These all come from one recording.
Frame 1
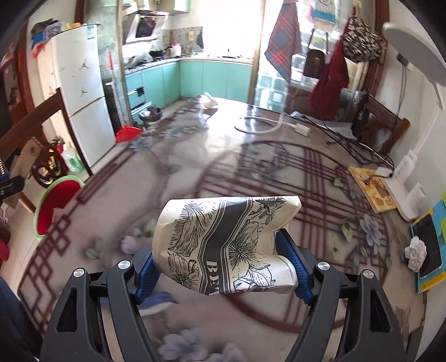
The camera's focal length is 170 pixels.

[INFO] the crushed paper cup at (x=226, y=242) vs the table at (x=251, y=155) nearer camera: The crushed paper cup.
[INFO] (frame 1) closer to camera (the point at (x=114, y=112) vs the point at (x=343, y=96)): The point at (x=343, y=96).
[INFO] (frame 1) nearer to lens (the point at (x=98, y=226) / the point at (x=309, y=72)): The point at (x=98, y=226).
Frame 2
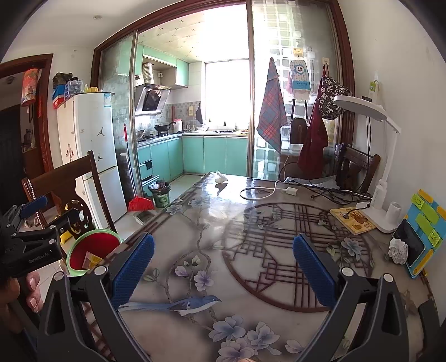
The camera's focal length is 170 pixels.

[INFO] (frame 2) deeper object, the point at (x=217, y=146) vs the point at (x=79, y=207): The point at (x=217, y=146).
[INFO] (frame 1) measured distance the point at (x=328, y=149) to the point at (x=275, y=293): 0.434 metres.
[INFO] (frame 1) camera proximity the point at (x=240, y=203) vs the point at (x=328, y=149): The point at (x=240, y=203).
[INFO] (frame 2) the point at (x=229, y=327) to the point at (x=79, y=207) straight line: 0.788 metres.
